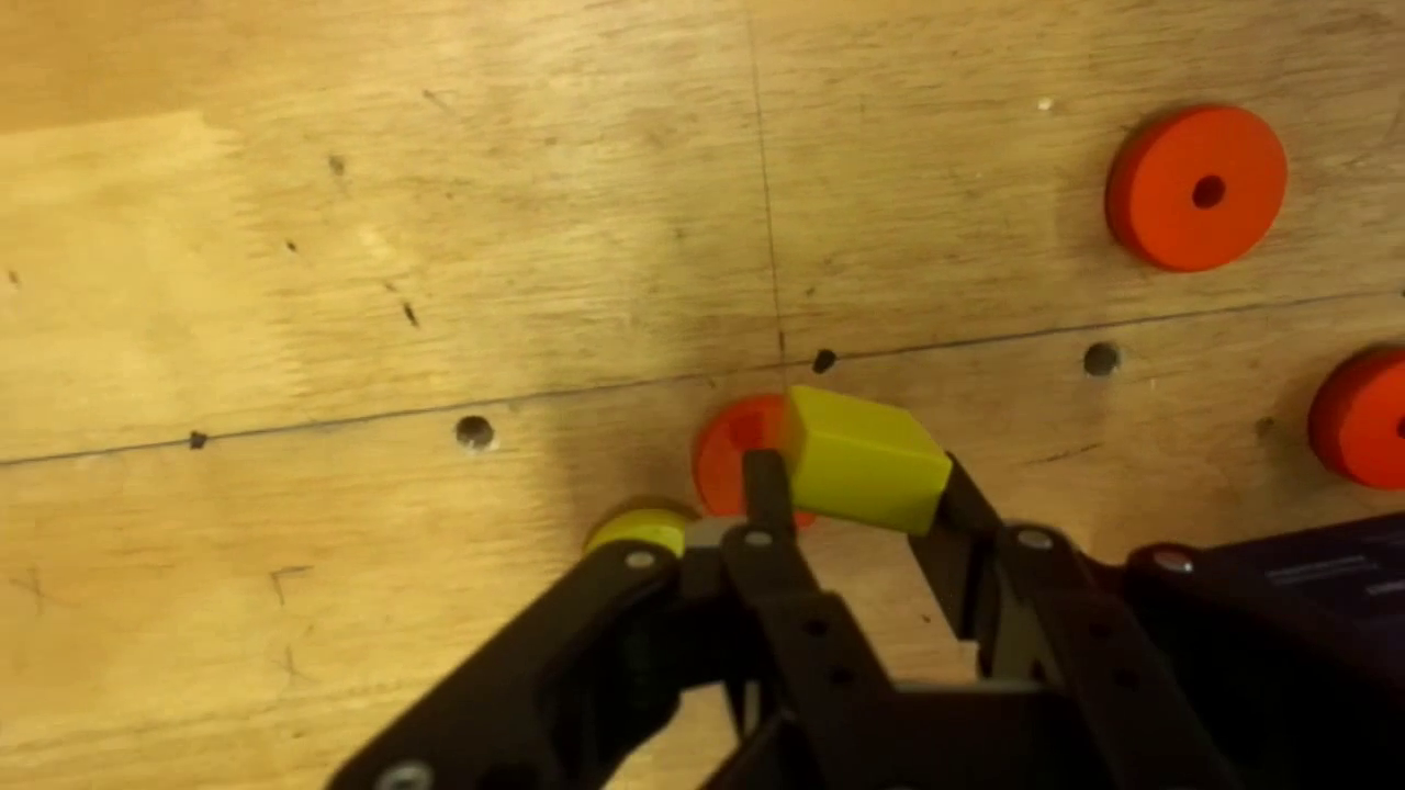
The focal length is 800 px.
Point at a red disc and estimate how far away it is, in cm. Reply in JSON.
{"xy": [743, 429], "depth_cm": 19.7}
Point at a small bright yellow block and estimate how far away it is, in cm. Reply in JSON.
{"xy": [865, 459], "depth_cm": 14.9}
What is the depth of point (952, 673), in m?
0.23
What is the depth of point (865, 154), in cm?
18.3
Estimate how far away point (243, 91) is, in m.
0.18
